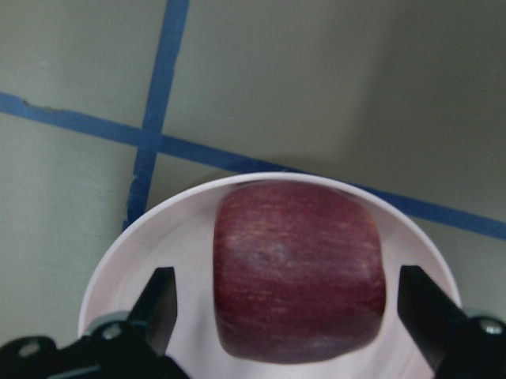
Question: Compute the x-y correction (gripper frame, no approach) needed to point the gripper at the apple seen at 299,275.
Answer: Right: 0.003 m, then up: 0.017 m

Question: In the end effector frame, what up/down move lines me up with the plate seen at 172,236?
Answer: Up: 0.007 m

